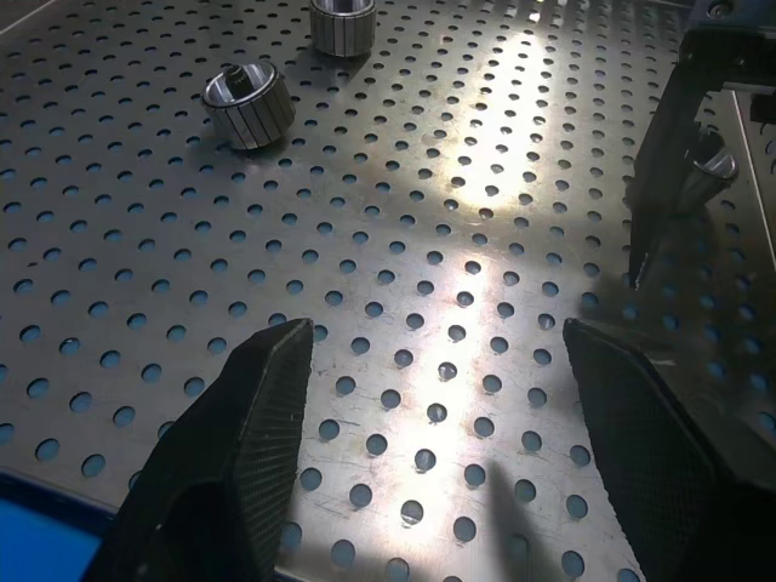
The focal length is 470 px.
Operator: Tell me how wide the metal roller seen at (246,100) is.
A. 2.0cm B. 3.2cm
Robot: B
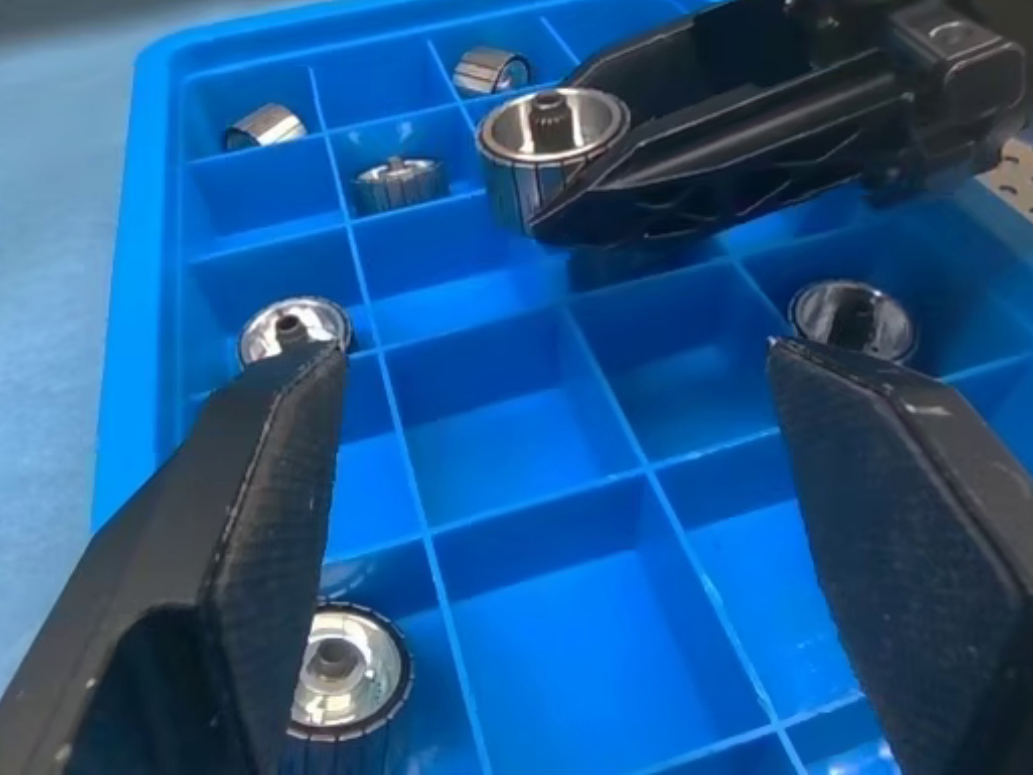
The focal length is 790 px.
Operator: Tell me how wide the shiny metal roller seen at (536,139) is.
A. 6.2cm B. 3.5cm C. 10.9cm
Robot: B
